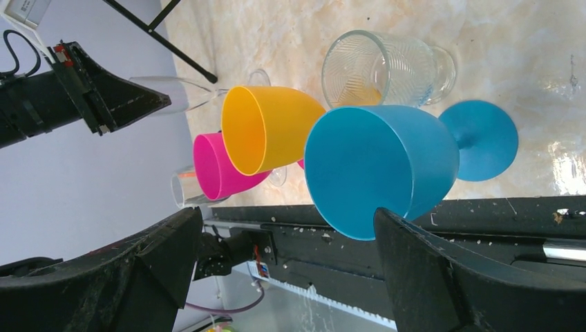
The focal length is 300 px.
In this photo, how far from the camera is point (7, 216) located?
0.67 m

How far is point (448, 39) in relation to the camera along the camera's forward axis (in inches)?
10.79

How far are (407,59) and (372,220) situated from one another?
0.390 feet

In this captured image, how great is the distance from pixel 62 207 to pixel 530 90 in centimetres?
91.7

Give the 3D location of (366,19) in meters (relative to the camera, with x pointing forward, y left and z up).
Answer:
(0.338, -0.083, 0.169)

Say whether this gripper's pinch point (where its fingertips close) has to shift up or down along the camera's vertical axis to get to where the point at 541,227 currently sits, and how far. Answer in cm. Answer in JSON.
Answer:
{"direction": "down", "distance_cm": 3.1}

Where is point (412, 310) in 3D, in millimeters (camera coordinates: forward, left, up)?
(101, -41, -48)

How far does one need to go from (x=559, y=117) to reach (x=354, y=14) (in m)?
0.23

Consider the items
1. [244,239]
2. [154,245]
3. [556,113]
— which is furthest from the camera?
[244,239]

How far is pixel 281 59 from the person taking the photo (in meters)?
0.47

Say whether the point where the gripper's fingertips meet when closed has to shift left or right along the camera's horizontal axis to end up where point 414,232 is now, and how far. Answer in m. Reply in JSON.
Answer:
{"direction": "right", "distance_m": 0.045}

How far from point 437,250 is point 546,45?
23.0cm

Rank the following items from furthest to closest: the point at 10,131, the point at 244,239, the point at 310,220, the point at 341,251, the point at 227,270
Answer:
the point at 244,239, the point at 227,270, the point at 310,220, the point at 341,251, the point at 10,131

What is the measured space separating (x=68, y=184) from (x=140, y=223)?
0.20 metres

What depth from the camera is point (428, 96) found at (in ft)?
0.82

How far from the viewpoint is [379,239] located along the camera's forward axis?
0.455 ft

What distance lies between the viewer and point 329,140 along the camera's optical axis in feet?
0.68

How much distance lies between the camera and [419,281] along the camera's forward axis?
95 mm

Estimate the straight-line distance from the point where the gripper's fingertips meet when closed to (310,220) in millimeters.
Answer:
371

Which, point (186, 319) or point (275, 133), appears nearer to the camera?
point (275, 133)

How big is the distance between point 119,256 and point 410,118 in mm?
152

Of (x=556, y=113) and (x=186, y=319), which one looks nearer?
(x=556, y=113)

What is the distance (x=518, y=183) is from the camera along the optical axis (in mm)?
252

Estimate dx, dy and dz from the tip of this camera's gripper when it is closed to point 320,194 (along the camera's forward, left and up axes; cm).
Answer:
(6.2, -2.3, 0.2)

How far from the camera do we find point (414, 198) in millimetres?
149

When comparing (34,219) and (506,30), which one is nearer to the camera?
(506,30)

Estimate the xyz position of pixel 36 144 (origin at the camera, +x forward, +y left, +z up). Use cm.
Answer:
(71.2, 62.0, 5.8)
